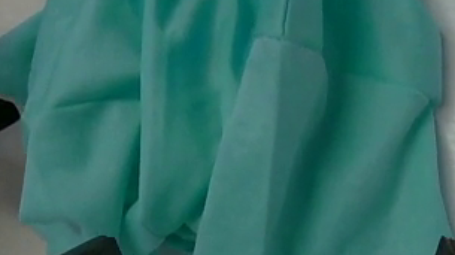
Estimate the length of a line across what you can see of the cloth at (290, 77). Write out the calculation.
Actual size ≈ 18.1 cm
Opposite edges: (24, 131), (439, 47)
Apparent size = √((439 − 24)² + (131 − 47)²) = 423 px
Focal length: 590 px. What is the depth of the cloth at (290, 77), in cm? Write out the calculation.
Depth = focal length × actual size ÷ apparent size = 590 × 18.1 ÷ 423 = 25.2 cm
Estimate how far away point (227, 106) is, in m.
0.246
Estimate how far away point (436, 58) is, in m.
0.242
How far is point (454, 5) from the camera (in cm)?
25.3
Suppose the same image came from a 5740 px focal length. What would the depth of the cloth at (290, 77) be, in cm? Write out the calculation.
Depth = focal length × actual size ÷ apparent size = 5740 × 18.1 ÷ 423 = 245.6 cm
